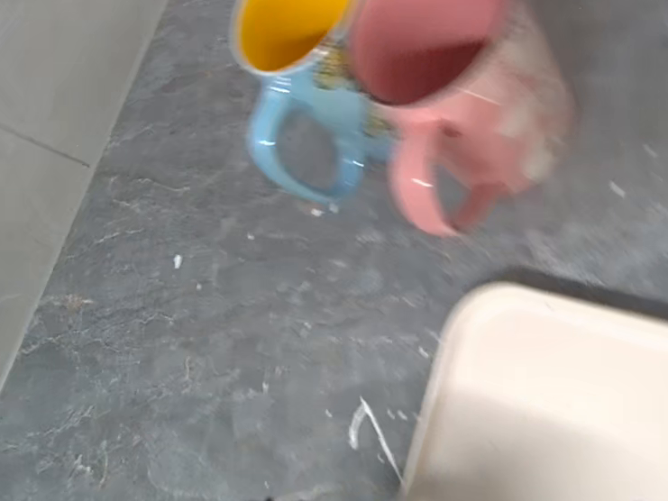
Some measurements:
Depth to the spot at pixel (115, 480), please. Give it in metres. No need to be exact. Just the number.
0.48
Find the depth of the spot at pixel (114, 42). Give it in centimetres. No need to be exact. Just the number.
68
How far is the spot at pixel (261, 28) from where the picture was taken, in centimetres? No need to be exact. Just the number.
36
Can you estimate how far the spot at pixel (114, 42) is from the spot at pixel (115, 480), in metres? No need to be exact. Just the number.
0.41
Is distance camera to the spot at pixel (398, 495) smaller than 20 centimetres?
no
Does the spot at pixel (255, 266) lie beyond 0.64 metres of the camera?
no
